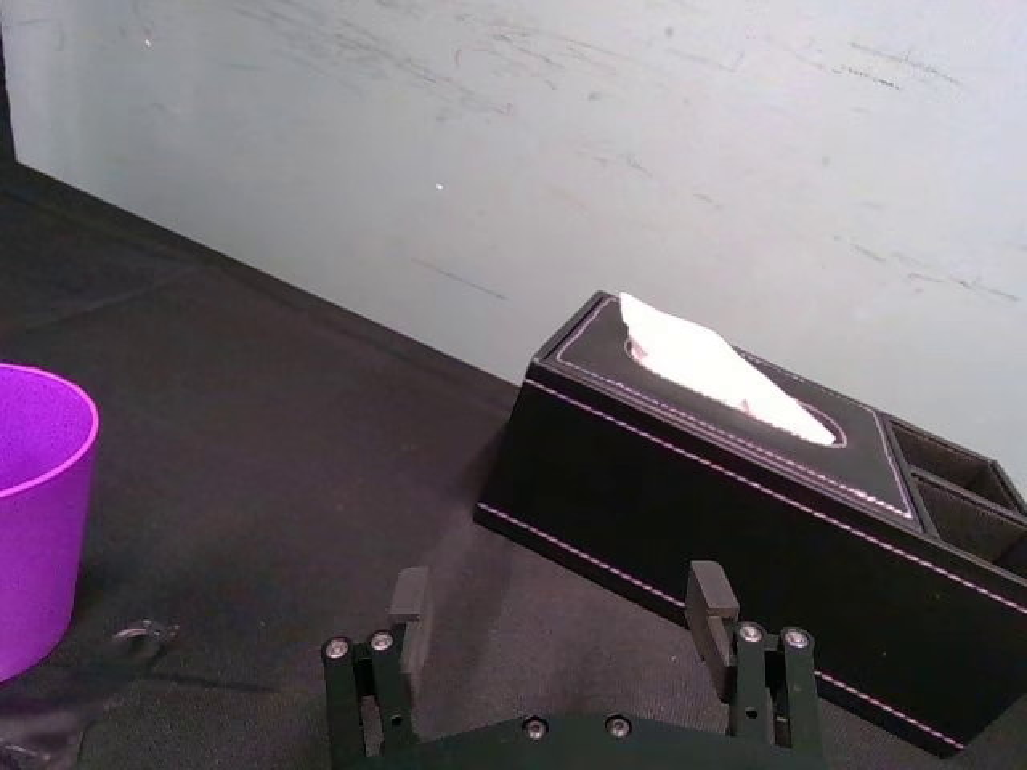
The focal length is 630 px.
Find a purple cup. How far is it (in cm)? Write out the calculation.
Location: (48, 416)
Endpoints: (49, 374), (49, 652)
Span in pixels = 652 − 374 = 278 px
Real span ≈ 8.8 cm
Depth = focal length × real span / span in pixels = 630 × 8.8 / 278 = 19.9 cm
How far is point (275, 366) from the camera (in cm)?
37.4
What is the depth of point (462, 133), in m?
0.644
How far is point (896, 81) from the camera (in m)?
0.507
